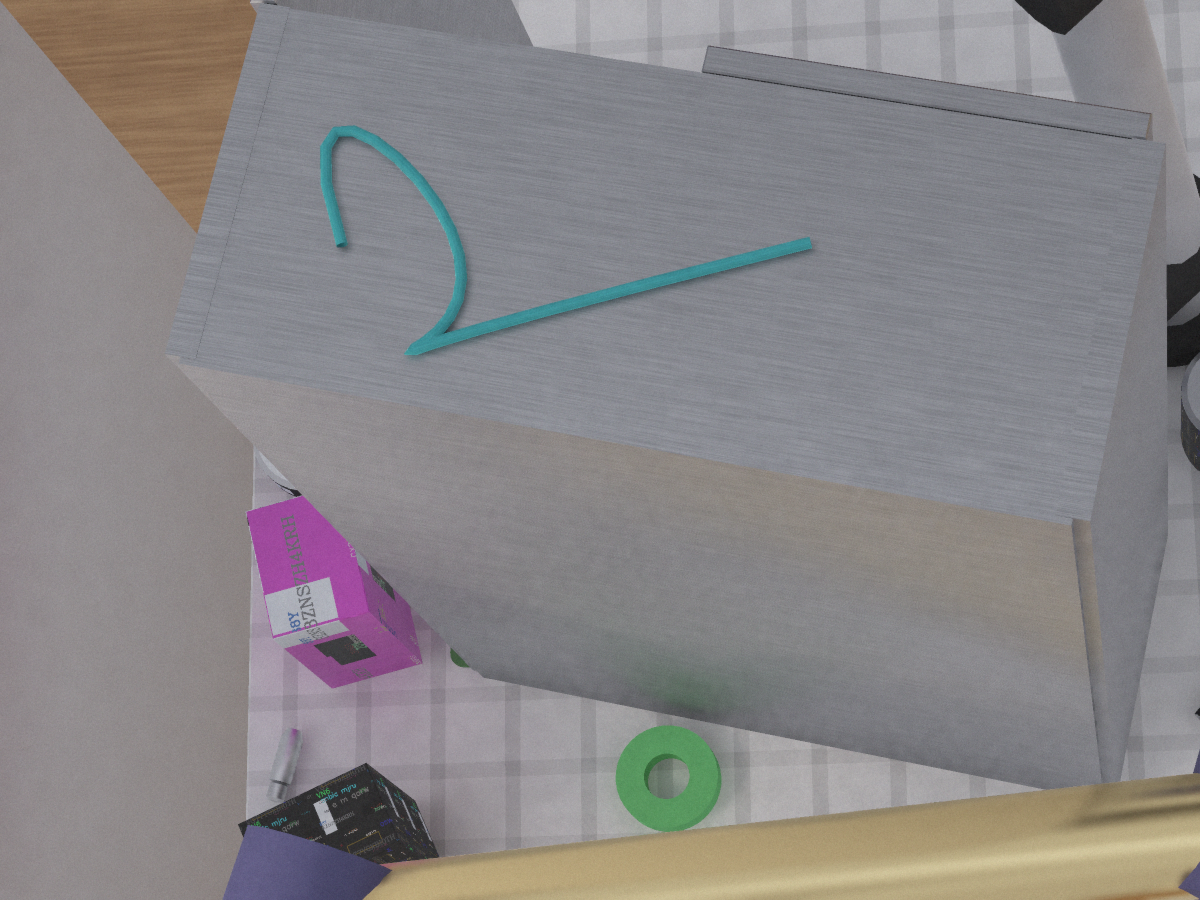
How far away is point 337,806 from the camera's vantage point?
7.169ft

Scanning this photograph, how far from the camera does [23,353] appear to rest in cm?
252.5

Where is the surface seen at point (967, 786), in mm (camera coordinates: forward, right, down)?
(2271, 253, 232)

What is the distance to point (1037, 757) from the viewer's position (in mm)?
2147

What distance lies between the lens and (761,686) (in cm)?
212.8

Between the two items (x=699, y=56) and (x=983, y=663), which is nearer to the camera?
(x=983, y=663)

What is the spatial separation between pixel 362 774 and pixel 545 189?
2.213ft

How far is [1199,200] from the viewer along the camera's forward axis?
2.17m

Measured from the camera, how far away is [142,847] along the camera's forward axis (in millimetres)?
2757

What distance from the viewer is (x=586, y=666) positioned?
2.21 meters

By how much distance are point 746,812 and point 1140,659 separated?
0.29 meters

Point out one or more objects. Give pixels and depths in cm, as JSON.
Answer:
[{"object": "box", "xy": [328, 597], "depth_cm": 221.1}]

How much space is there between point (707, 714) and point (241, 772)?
89.9 cm

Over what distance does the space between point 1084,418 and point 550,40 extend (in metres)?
1.01

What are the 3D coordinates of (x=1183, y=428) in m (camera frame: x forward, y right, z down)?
(2.258, 0.400, -0.015)

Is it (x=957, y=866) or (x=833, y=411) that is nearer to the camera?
(x=833, y=411)

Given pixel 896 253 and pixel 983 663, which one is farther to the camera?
pixel 983 663

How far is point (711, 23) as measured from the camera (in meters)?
2.46
